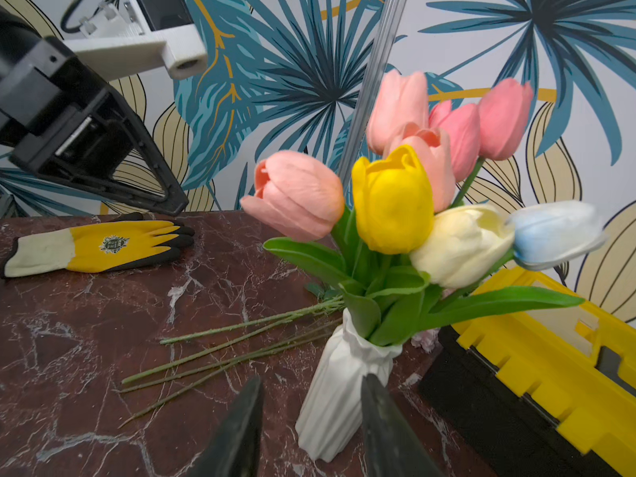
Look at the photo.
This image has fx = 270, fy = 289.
<question>Would the white vase need a longer hook than the bloom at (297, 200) to pull it in to the camera?
1. yes
2. no</question>
<answer>1</answer>
<question>Suppose the lens is sharp at the distance of the bloom. Is the white vase blurry from being in front of the focus or behind the focus?
1. behind the focus
2. in front of the focus</question>
<answer>1</answer>
